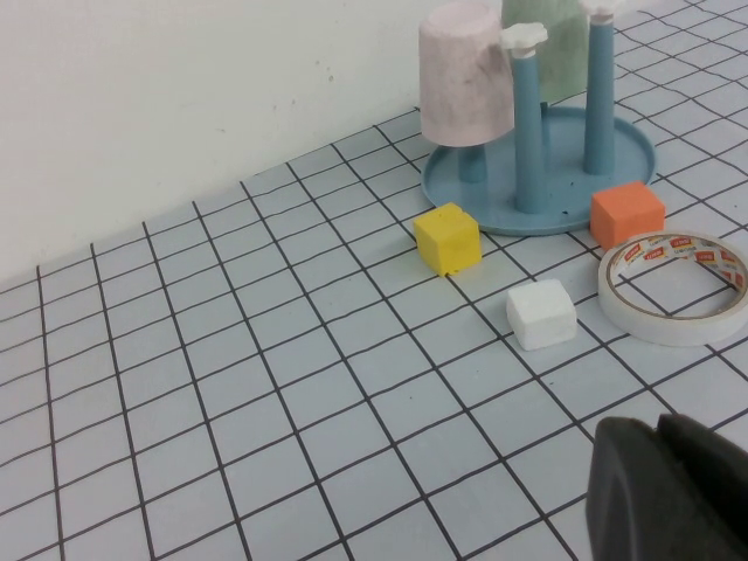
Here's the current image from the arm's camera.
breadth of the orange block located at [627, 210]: 48 mm
